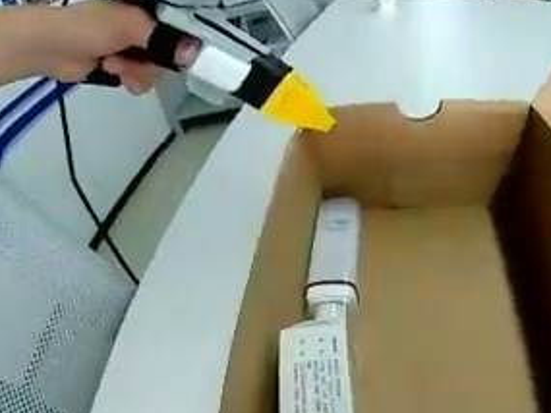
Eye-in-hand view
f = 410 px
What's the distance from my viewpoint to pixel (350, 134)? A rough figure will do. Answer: From the lens, pixel (350, 134) is about 27 centimetres away.
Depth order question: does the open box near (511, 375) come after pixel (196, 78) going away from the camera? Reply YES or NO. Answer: NO.
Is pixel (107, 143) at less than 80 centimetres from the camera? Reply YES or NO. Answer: NO.
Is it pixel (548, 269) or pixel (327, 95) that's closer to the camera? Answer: Of pixel (548, 269) and pixel (327, 95), the lower depth value goes to pixel (548, 269).
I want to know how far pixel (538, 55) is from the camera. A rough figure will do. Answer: Pixel (538, 55) is at a depth of 59 centimetres.
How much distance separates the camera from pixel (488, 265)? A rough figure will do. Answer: In this image, the depth of pixel (488, 265) is roughly 24 centimetres.
